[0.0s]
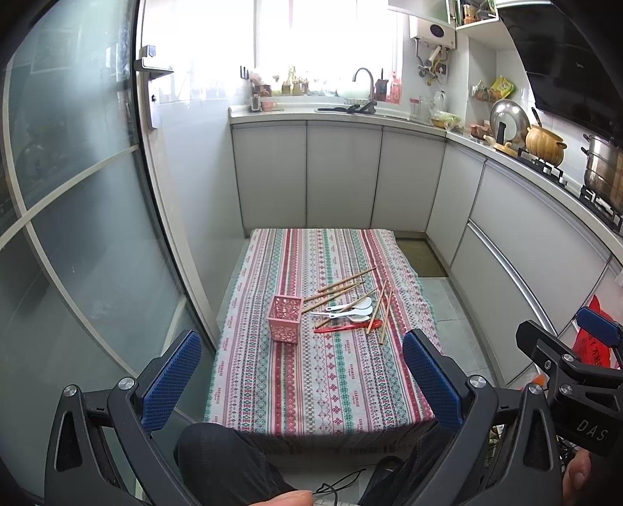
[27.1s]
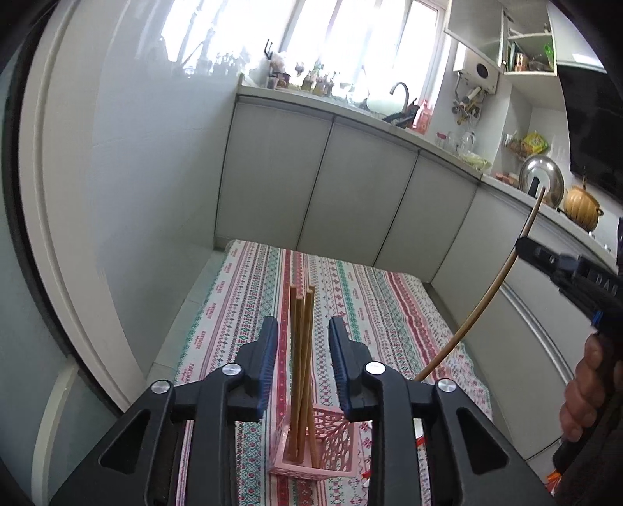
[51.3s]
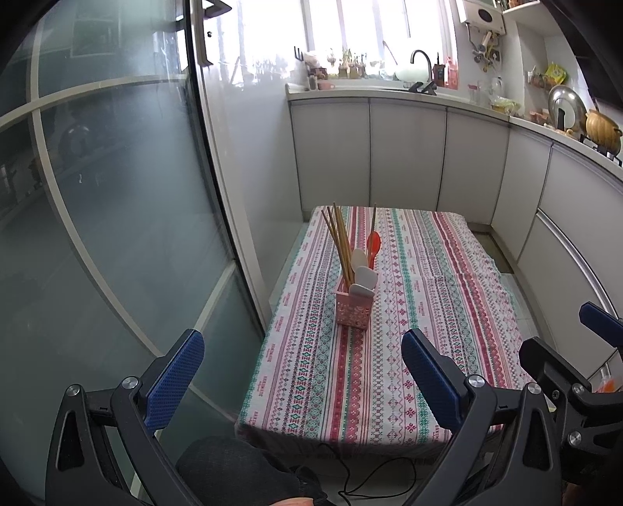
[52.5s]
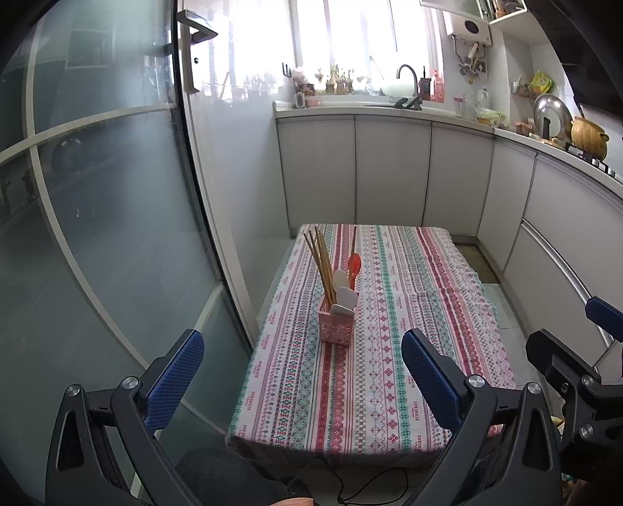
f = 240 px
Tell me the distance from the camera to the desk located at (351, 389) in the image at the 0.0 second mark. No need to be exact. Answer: about 0.49m
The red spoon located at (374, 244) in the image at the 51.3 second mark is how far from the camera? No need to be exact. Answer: about 0.44m
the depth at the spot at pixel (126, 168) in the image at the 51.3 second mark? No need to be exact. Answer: about 0.20m
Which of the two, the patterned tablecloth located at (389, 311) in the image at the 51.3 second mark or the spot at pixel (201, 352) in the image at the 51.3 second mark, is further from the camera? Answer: the patterned tablecloth located at (389, 311) in the image at the 51.3 second mark
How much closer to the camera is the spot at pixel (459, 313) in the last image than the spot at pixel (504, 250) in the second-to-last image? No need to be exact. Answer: 0.50m
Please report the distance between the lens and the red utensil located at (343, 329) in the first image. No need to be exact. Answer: about 0.62m
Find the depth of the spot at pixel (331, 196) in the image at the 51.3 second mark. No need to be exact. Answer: about 1.34m
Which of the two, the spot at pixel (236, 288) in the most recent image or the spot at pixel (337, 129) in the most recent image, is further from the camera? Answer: the spot at pixel (337, 129) in the most recent image
